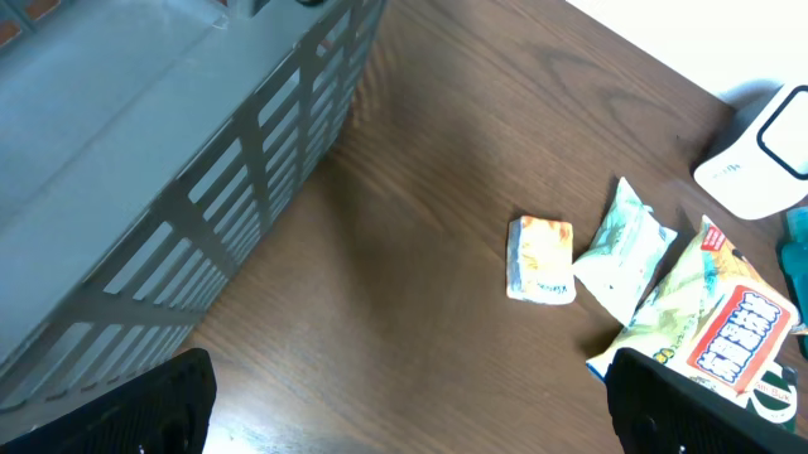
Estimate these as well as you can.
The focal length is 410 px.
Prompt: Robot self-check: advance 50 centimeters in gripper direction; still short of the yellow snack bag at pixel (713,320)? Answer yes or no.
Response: no

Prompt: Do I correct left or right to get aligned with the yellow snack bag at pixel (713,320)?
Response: right

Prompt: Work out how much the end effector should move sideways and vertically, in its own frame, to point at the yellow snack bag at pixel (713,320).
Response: right 27.8 centimeters and down 16.5 centimeters

